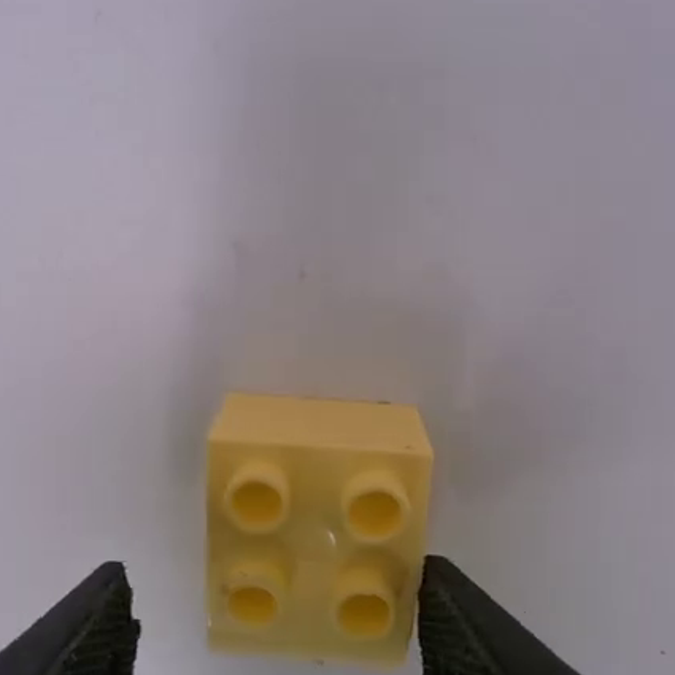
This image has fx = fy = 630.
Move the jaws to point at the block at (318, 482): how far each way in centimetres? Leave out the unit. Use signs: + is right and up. 0.6, 2.2
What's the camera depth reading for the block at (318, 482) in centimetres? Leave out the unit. 8.5
